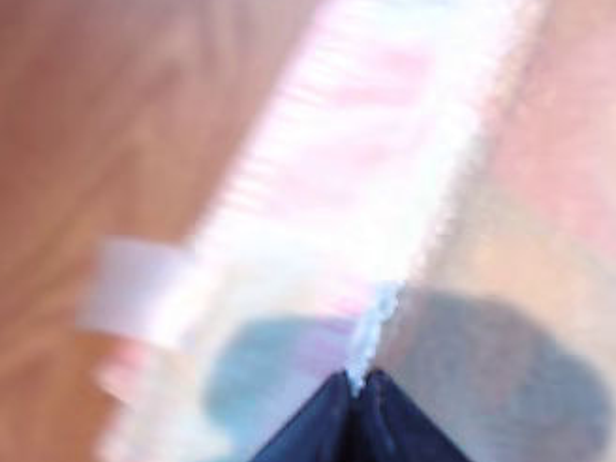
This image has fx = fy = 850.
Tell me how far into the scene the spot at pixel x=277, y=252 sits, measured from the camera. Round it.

Roughly 25 cm

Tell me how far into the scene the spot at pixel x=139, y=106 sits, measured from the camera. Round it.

Roughly 29 cm

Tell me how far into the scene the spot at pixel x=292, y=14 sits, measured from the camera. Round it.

Roughly 29 cm

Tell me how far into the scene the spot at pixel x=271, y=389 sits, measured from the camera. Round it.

Roughly 24 cm

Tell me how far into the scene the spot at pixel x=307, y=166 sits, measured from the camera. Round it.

Roughly 26 cm

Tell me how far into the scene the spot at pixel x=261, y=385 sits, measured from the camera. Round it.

Roughly 24 cm

